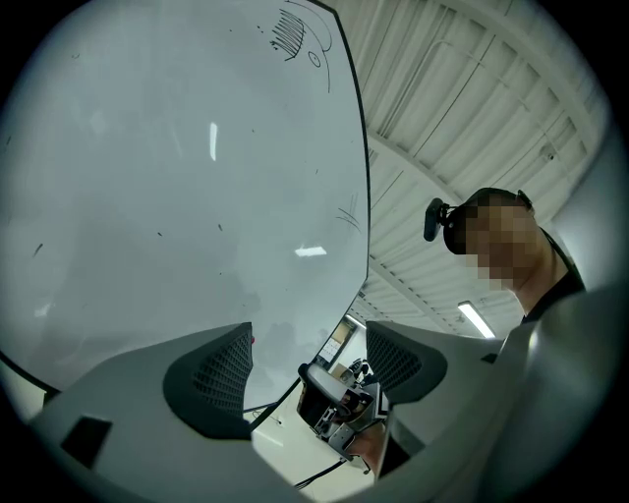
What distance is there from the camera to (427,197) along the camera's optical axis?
1.360 meters

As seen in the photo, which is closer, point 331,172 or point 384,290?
point 331,172

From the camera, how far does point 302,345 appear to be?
496 mm

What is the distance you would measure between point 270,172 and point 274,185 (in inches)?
0.82

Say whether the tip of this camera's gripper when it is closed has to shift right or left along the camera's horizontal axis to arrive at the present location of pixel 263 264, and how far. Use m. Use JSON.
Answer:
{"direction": "left", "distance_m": 0.092}

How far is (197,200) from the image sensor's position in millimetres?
141

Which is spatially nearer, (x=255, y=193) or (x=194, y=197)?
(x=194, y=197)

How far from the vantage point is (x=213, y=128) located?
0.406 ft

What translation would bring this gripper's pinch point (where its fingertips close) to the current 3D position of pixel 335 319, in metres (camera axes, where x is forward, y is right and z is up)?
(0.594, 0.112, -0.319)

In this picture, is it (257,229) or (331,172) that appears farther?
(331,172)

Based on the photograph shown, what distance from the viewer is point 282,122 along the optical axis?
7.30 inches

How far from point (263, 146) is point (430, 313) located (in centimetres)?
387.2

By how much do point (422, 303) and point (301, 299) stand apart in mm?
3364

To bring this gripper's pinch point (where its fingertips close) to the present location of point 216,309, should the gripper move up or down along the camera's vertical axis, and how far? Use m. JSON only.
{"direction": "down", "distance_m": 0.045}

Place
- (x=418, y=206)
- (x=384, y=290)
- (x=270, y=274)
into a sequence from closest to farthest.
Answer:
(x=270, y=274), (x=418, y=206), (x=384, y=290)

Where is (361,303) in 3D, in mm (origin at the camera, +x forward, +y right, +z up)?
(4544, 1606, -1843)

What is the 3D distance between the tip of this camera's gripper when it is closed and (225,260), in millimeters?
158

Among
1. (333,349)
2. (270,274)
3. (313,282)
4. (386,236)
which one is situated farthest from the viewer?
(333,349)

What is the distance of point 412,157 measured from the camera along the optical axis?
3.806 feet

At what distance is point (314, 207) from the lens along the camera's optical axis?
1.017 feet

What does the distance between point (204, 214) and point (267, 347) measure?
1.135 ft

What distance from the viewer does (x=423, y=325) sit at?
3.144 meters

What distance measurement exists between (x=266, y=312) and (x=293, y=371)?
0.464 m

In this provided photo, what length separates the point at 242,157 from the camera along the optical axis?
165 mm

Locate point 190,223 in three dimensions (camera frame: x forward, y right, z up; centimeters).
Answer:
(14.2, -14.1, 2.7)

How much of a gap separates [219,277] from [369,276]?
11.117ft

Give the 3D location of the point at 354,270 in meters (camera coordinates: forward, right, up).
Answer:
(0.663, 0.194, -0.109)
